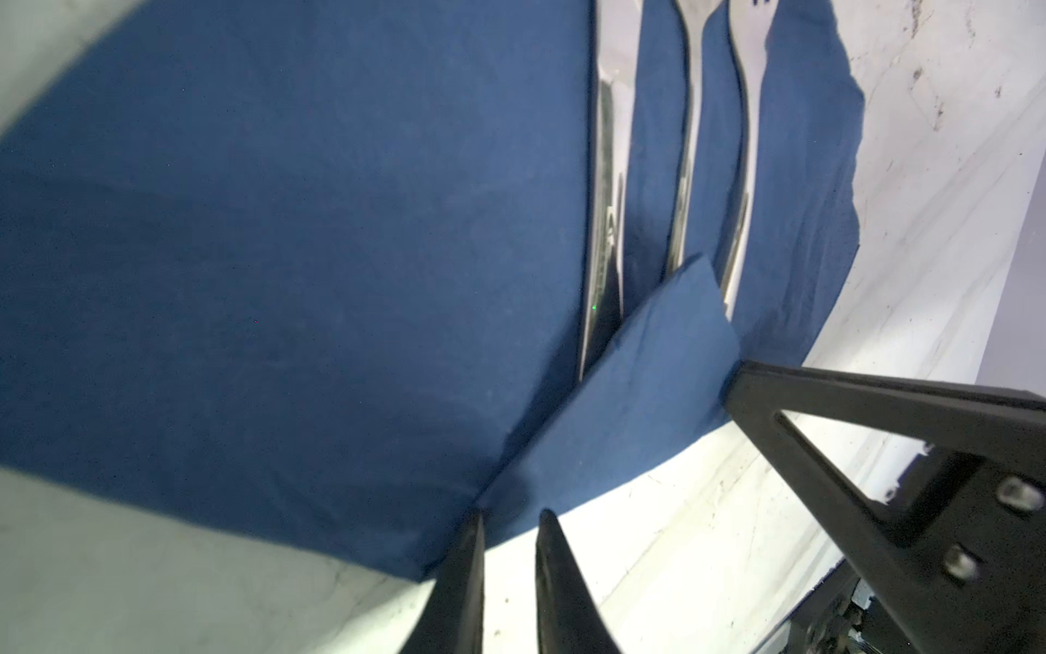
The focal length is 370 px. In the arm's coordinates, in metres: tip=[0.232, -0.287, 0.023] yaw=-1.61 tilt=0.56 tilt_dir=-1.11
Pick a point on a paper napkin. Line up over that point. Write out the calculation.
Paper napkin: at (284, 226)
Where the gripper would land: (501, 522)
Offset right in the image ≈ -0.042 m
Offset up in the image ≈ 0.070 m
Image right, in the arm's axes = (cos(yaw), sin(yaw)) = (cos(-1.61), sin(-1.61)) = (-0.039, -0.999)
Image up, in the arm's axes = (-sin(yaw), cos(yaw)) = (0.999, -0.039)
Move = offset right * image right + offset up * image up = -0.042 * (-0.039, -0.999) + 0.070 * (0.999, -0.039) = (0.072, 0.039) m
New position = tip + move = (0.232, -0.287) + (0.072, 0.039) = (0.304, -0.248) m
Length of the move = sqrt(0.072^2 + 0.039^2) = 0.082 m
Already lined up (within 0.02 m)? 0.082 >= 0.02, so no
